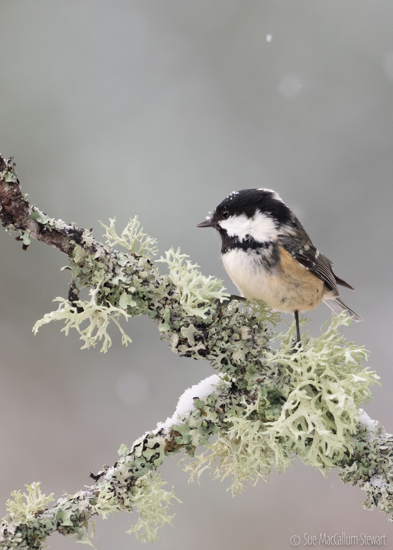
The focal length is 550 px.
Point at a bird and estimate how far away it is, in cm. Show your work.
Pixel: (274, 256)
Endpoints: (223, 201), (355, 320)
Apparent size = sqrt((355 - 223)**2 + (320 - 201)**2) = 178 px
Real size ~ 8.3 cm
Depth = focal length * real size / apparent size = 550 * 8.3 / 178 = 25.6 cm
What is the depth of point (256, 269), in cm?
25.0
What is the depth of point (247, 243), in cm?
25.5
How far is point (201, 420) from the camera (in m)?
0.222
